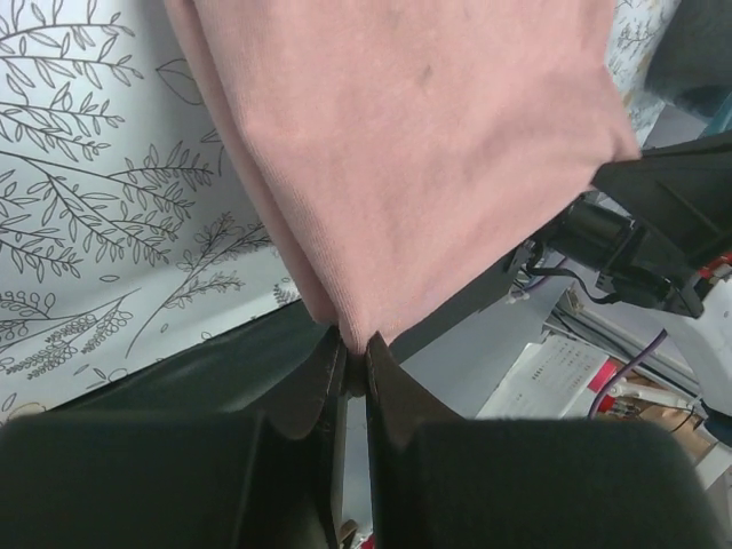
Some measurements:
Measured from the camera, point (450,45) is 17.9 centimetres away.
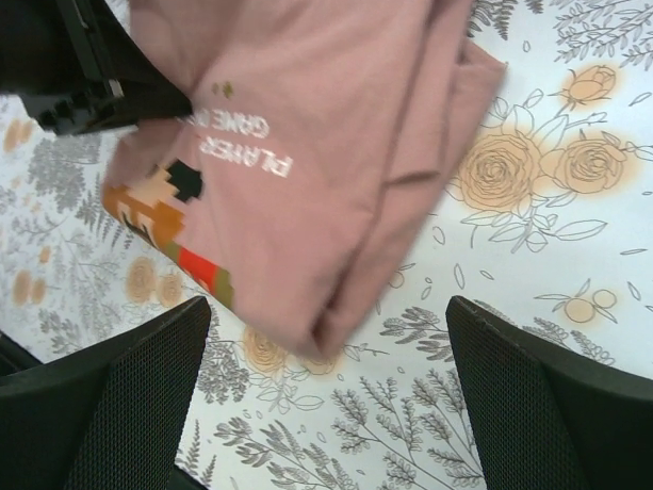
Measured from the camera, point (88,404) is 7.6 centimetres away.
